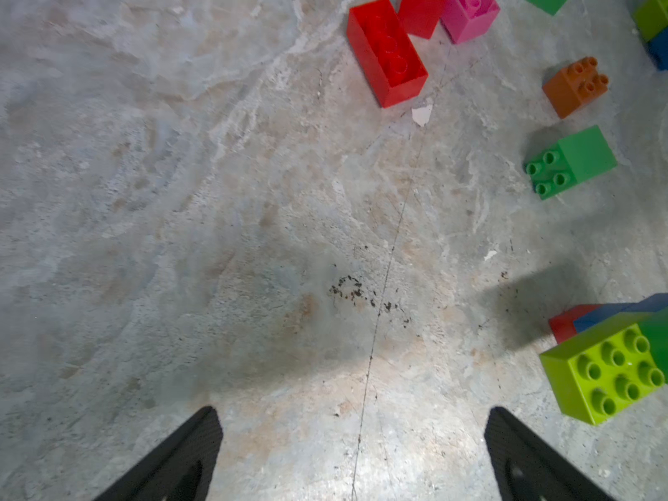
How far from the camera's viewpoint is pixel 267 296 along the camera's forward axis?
7.03 inches

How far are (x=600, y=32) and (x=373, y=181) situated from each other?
283mm

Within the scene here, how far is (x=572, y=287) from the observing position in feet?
0.665

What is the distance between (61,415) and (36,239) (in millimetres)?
93

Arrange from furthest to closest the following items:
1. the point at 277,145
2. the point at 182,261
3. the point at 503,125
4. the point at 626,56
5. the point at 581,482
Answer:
the point at 626,56
the point at 503,125
the point at 277,145
the point at 182,261
the point at 581,482

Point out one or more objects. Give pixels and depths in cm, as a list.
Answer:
- orange brick [575, 86]: 22.0 cm

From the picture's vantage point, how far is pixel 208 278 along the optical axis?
6.98 inches

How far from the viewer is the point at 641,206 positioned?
0.738 ft

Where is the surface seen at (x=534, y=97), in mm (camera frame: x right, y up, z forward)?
(176, 126, 236)

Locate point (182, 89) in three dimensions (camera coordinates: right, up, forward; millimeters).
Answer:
(-102, 102, 200)

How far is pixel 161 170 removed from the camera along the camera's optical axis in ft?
0.615

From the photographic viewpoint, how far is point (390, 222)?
7.73 inches

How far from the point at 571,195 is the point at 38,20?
1.315 feet

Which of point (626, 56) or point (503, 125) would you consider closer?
point (503, 125)

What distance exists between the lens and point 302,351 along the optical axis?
0.174 meters

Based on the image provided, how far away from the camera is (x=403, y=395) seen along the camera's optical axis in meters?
0.174

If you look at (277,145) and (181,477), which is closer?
(181,477)

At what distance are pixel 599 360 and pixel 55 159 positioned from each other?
324 mm
